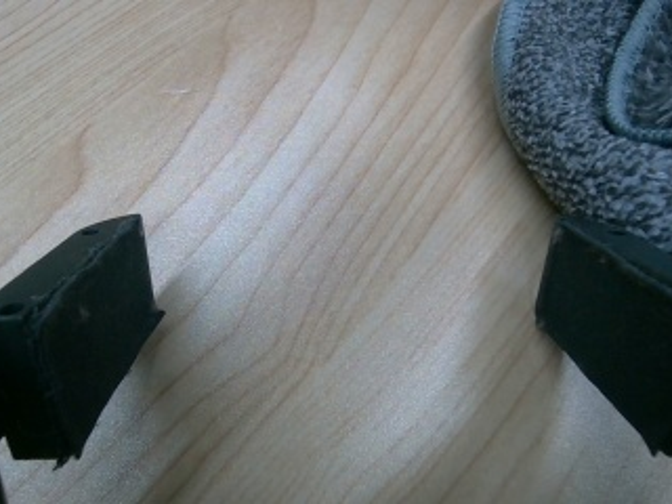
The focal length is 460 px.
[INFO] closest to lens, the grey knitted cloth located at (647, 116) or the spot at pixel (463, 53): the grey knitted cloth located at (647, 116)
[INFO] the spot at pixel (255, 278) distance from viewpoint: 4.1 inches
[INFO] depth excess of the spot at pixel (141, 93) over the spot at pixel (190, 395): 1.1 inches
